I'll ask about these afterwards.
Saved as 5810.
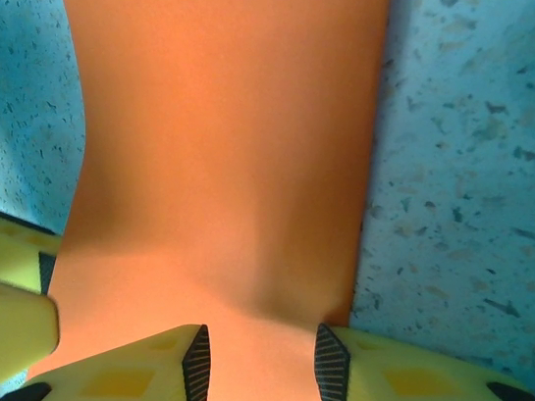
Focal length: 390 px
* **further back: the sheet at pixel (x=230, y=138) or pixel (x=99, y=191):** pixel (x=99, y=191)
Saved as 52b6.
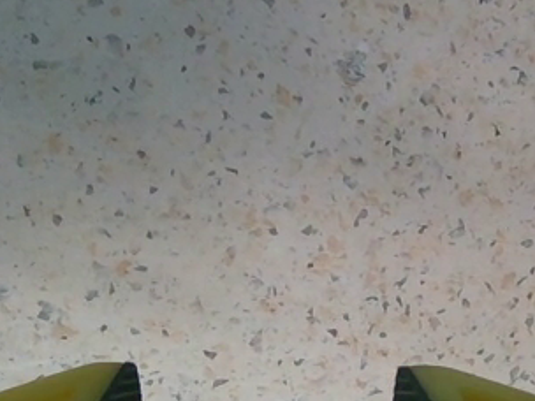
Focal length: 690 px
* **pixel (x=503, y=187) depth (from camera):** 180 millimeters
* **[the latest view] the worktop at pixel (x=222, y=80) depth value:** 157 millimeters
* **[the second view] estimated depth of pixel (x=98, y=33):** 148 millimeters
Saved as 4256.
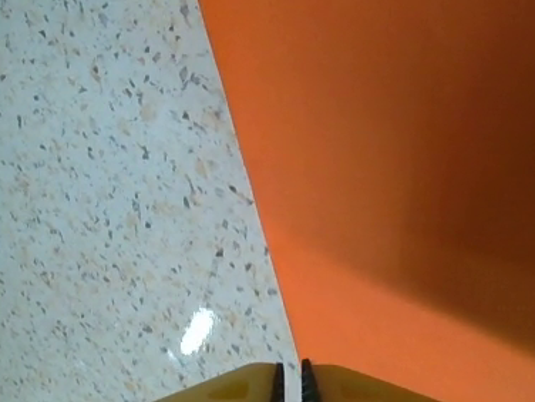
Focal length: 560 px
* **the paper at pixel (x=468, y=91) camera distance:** 85 millimeters
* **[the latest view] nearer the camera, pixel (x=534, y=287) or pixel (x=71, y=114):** pixel (x=534, y=287)
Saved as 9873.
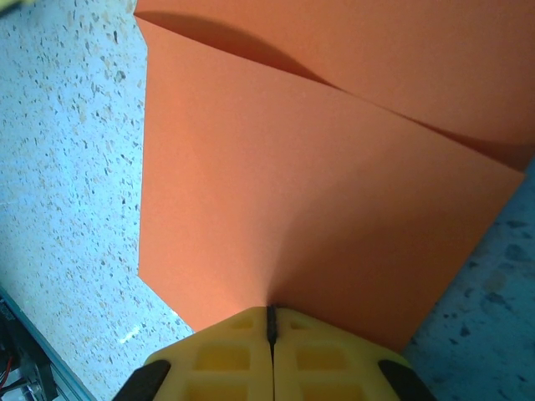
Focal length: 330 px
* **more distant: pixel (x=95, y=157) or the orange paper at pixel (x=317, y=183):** pixel (x=95, y=157)
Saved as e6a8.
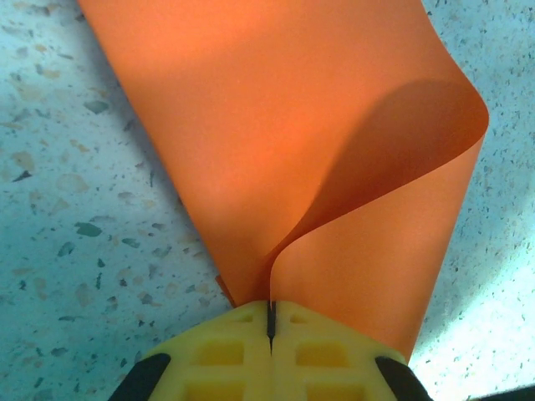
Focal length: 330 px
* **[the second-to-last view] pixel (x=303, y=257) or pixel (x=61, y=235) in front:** pixel (x=303, y=257)
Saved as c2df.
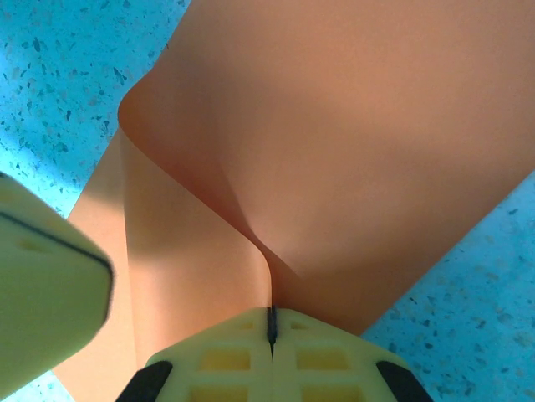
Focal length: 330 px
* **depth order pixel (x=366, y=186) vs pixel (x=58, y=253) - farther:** pixel (x=366, y=186)
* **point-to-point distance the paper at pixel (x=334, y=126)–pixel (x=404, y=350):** 61 millimeters
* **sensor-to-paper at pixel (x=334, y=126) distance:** 86 millimeters
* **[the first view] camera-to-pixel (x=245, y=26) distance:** 80 millimeters
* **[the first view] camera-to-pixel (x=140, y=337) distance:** 135 millimeters
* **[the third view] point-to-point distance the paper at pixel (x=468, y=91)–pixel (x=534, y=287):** 34 millimeters
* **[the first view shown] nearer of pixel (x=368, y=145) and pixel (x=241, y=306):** pixel (x=368, y=145)
